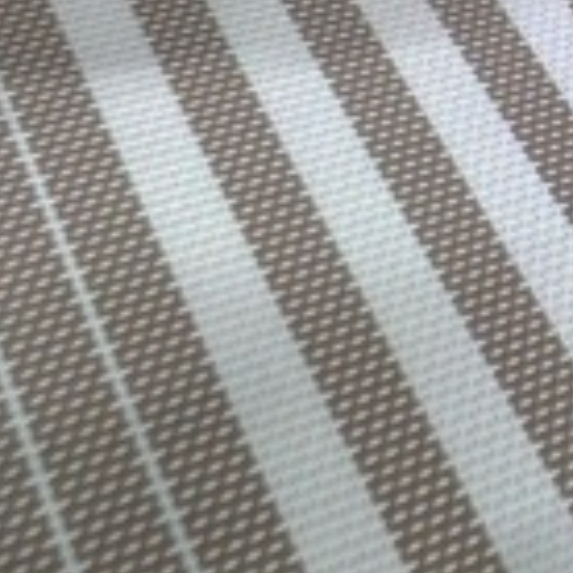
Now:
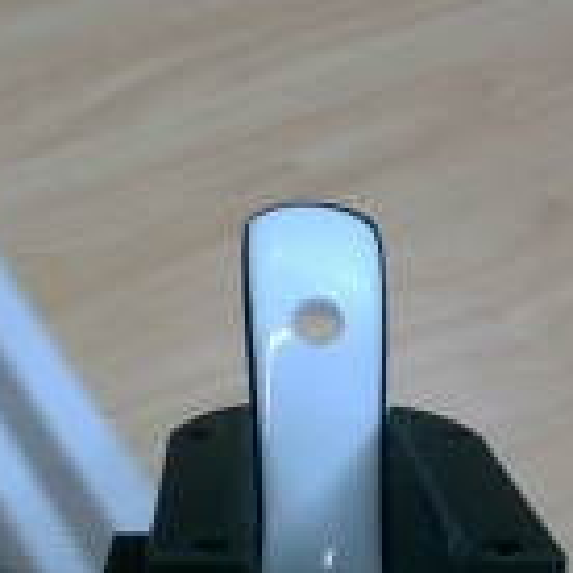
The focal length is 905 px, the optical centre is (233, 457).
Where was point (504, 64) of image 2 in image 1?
out of view
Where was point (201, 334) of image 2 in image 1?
out of view
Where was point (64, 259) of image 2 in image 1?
out of view
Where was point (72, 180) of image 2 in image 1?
out of view
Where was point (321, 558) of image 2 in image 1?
out of view
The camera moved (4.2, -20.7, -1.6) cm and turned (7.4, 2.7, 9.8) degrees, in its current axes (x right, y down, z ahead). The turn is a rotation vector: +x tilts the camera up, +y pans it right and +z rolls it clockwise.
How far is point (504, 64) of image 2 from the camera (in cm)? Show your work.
Match in image 1: out of view, so can't triangulate
Depth by eye ~ 35.9 cm
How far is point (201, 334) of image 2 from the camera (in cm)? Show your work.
Match in image 1: out of view, so can't triangulate
Depth by eye ~ 28.2 cm
